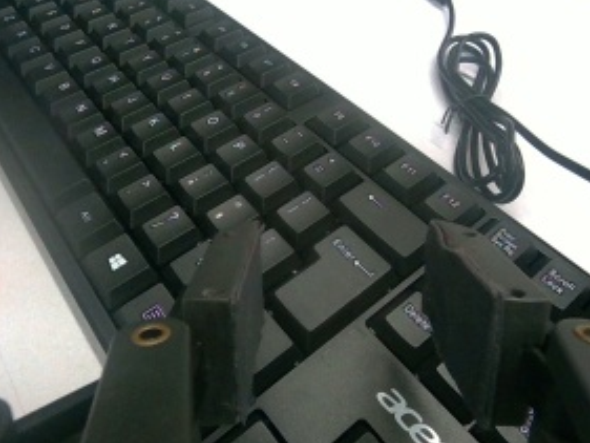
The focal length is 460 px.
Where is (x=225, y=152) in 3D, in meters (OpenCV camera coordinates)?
(-0.026, -0.026, 0.171)

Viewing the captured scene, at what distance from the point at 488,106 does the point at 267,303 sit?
134 mm

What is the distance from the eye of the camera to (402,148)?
0.173 meters

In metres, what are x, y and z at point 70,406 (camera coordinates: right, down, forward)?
(-0.032, 0.026, 0.064)

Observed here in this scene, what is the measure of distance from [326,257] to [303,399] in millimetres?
43

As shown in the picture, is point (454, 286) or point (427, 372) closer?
point (454, 286)

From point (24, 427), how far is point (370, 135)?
0.474 ft

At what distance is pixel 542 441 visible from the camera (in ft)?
0.220

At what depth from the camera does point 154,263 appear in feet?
0.483

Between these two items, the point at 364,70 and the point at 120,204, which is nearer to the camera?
the point at 120,204

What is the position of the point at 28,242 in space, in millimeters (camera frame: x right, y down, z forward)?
(-100, 8, 173)

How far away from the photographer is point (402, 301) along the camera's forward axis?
133mm

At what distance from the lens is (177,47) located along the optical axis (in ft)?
0.713

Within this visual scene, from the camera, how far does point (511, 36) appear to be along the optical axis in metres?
0.265

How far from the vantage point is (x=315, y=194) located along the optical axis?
161mm

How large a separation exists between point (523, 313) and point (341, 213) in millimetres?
89

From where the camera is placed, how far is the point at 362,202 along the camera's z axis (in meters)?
0.154

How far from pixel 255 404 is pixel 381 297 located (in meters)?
0.048

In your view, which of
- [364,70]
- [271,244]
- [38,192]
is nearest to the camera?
[271,244]

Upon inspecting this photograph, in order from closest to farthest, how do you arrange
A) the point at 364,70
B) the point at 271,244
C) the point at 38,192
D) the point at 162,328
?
1. the point at 162,328
2. the point at 271,244
3. the point at 38,192
4. the point at 364,70

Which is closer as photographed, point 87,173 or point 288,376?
point 288,376

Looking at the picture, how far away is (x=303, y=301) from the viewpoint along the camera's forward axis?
0.434 feet

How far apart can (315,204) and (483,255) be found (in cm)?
7.7
